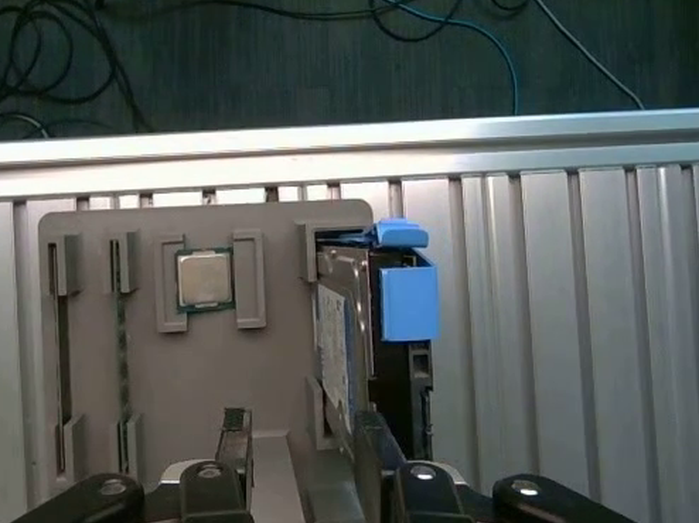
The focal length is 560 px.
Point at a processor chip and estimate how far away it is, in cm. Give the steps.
Pixel: (203, 280)
Opposite edges: (204, 252), (204, 307)
Apparent size = 307 - 252 = 55 px
Physical size: about 3.3 cm
Distance = focal length * physical size / apparent size = 560 * 3.3 / 55 = 33.6 cm
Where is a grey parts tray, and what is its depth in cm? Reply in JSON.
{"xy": [104, 352], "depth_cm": 34.4}
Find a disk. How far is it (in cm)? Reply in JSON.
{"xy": [402, 301], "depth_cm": 19.9}
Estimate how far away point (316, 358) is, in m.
0.336
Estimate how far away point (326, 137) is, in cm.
36.3
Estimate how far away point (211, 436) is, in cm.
34.5
